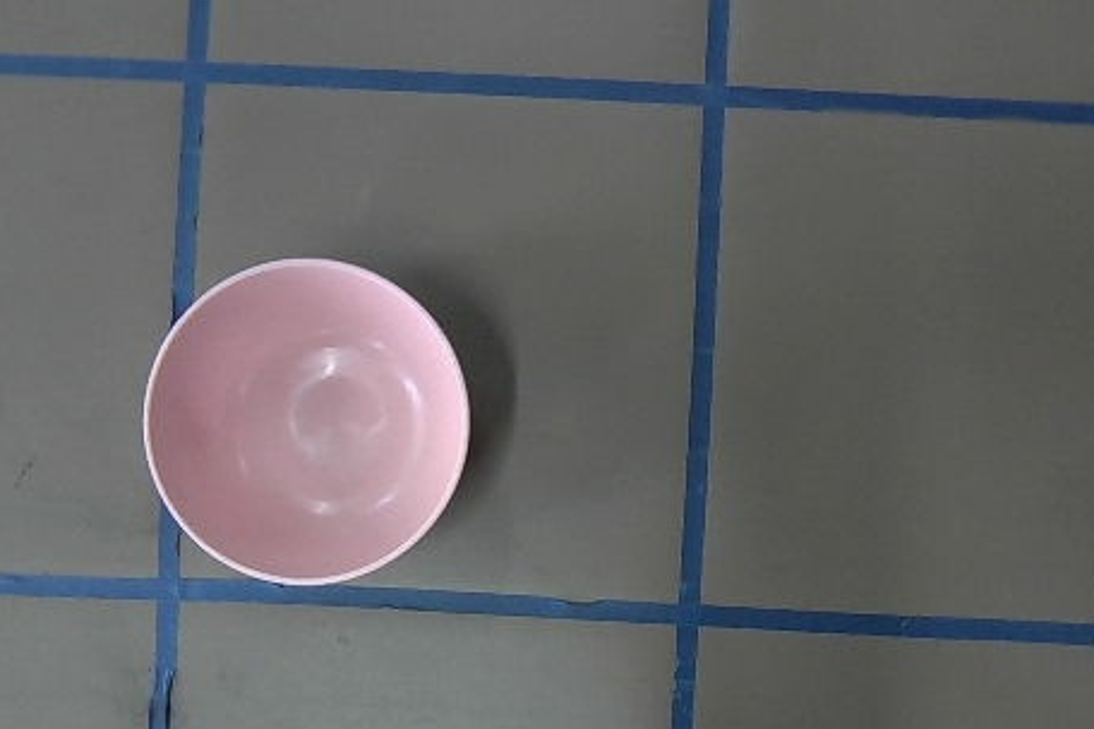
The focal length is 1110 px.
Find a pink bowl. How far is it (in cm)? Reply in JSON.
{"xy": [305, 408], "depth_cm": 50.8}
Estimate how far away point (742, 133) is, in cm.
51.1
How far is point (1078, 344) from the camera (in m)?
0.509
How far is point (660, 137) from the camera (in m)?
0.511
